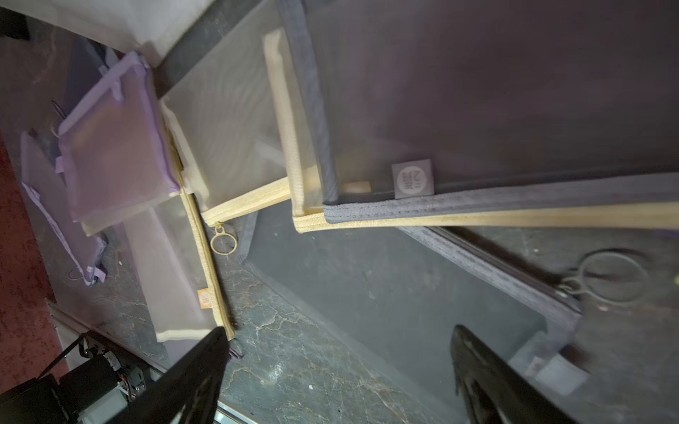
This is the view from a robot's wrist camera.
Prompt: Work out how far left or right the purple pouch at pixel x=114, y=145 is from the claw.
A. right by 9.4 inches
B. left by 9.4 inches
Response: B

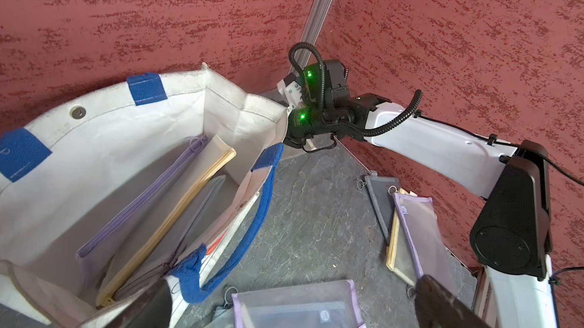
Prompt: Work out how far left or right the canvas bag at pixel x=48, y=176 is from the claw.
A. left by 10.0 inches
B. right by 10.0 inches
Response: A

